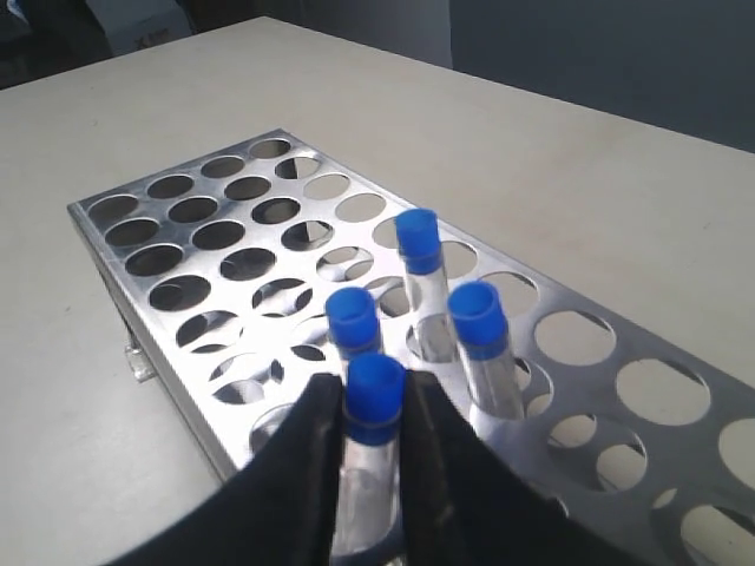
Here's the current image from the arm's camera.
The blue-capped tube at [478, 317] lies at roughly 12.2 cm from the camera.
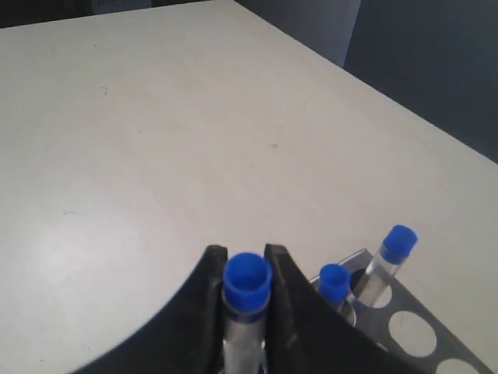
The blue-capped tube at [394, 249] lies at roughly 17.4 cm from the camera.
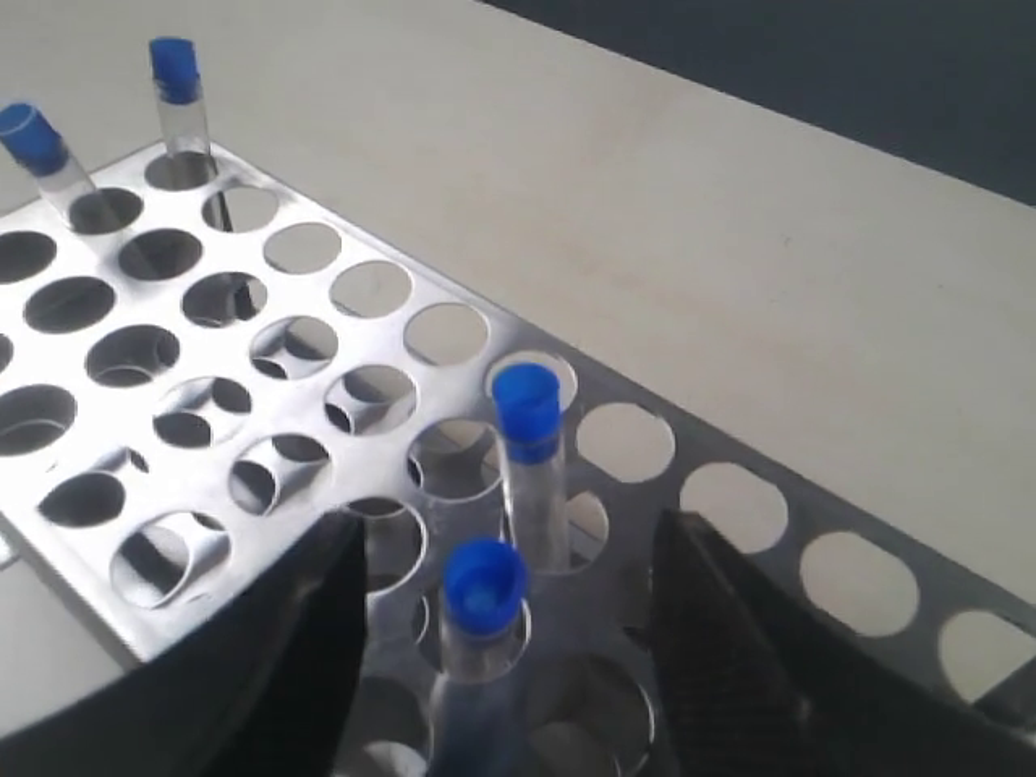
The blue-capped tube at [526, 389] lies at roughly 13.6 cm from the camera.
